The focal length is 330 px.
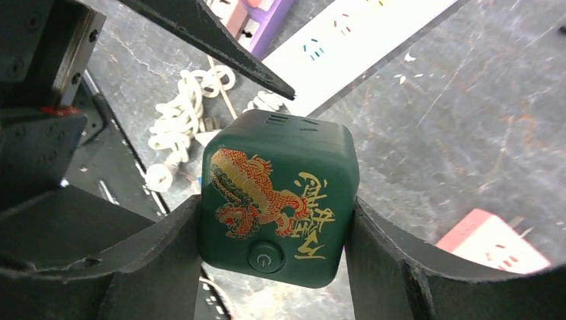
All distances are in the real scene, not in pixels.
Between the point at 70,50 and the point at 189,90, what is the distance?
26.0 centimetres

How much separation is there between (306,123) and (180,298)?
0.09 metres

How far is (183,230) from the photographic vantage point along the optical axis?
0.344ft

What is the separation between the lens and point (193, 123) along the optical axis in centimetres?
40.7

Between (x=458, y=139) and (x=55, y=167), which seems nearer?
(x=55, y=167)

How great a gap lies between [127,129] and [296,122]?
0.39m

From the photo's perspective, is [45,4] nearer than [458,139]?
Yes

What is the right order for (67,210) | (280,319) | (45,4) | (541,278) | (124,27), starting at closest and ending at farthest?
(541,278) < (45,4) < (67,210) < (280,319) < (124,27)

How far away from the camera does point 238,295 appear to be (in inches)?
16.34

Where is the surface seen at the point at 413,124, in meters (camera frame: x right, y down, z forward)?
(0.145, -0.039, 0.369)

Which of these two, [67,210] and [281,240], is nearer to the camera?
[281,240]

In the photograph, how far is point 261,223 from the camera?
4.80 inches

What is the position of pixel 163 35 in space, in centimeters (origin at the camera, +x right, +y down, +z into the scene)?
(-16.3, -16.9, 44.9)

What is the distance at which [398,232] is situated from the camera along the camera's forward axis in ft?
0.32

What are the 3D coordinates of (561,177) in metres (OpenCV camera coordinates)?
(0.280, 0.018, 0.334)

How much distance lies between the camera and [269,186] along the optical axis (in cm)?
11.7

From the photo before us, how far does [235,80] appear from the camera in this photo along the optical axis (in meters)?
0.42

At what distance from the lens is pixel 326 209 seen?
0.12 metres

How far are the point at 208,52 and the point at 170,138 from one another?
0.31 m

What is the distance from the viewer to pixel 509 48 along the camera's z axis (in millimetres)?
348

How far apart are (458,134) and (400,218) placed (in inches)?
4.31

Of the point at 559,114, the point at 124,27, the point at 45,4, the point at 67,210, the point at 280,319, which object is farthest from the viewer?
the point at 124,27

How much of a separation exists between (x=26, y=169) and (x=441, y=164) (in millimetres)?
360
